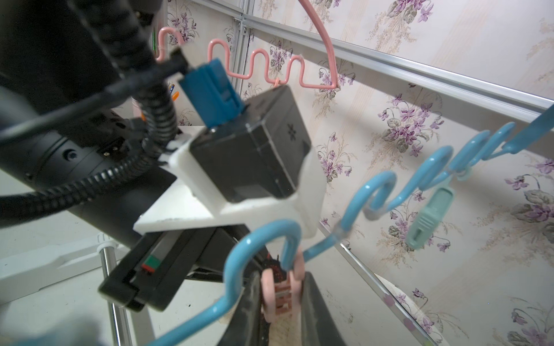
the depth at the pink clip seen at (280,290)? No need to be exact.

8 centimetres.

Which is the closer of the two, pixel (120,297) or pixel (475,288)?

Pixel (120,297).

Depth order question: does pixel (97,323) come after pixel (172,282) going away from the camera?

Yep.

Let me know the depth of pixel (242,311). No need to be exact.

7 centimetres.

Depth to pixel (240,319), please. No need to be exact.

7 centimetres.

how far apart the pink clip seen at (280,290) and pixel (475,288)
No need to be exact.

49 centimetres.

